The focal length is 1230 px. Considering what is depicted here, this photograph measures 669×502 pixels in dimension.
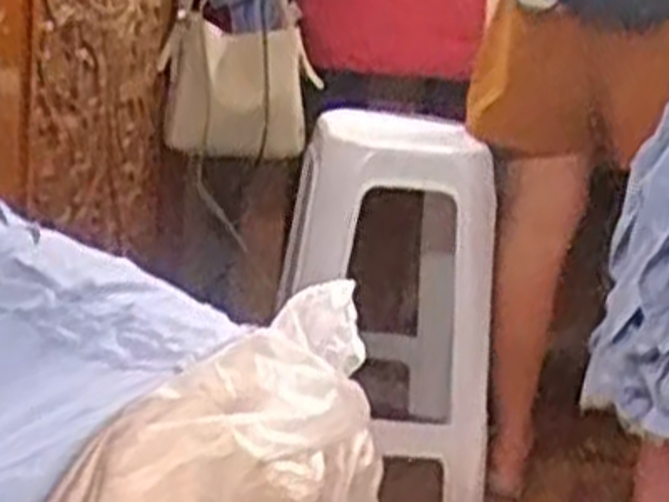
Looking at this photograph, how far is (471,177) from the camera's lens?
1957mm

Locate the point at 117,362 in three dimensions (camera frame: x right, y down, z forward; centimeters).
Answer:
(-20.5, 10.6, 115.6)

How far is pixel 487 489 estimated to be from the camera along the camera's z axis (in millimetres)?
2029

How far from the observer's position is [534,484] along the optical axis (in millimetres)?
2052

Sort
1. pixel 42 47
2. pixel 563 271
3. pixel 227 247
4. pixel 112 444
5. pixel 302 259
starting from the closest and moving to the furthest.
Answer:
pixel 112 444, pixel 42 47, pixel 302 259, pixel 563 271, pixel 227 247

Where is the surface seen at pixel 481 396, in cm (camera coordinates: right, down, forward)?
(24.0, 23.8, 202.7)

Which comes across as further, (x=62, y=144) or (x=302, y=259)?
(x=302, y=259)

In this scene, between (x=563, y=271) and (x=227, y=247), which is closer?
(x=563, y=271)

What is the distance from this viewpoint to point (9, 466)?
100.8cm

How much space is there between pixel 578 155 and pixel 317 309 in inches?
35.47

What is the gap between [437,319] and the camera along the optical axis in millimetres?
2410

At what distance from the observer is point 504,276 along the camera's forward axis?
202.7cm

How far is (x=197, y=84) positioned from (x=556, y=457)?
2.854 ft

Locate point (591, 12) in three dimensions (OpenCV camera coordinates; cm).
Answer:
(37.8, -35.1, 182.5)

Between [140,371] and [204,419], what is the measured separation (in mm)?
108

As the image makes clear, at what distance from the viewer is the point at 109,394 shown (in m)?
1.082

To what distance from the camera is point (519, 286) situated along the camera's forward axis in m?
2.039

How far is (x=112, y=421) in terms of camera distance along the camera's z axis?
1037mm

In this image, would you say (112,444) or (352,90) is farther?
(352,90)

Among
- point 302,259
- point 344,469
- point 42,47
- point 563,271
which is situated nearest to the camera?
point 344,469

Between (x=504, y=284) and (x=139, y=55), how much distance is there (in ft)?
2.287

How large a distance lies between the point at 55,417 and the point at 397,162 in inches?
38.05

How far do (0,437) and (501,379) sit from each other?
46.02 inches
